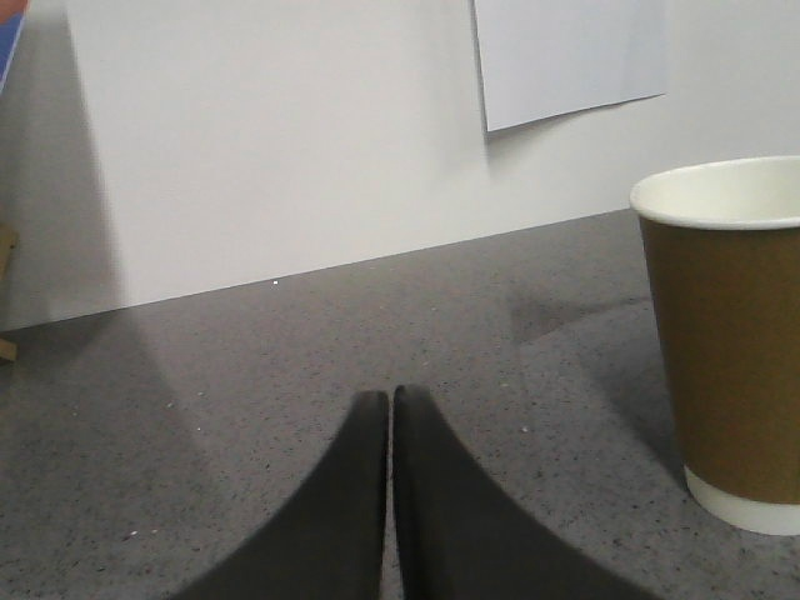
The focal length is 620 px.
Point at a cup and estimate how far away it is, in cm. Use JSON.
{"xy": [720, 221], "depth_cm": 20.0}
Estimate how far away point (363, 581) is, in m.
0.061
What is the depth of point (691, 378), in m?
0.235
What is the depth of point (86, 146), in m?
0.637
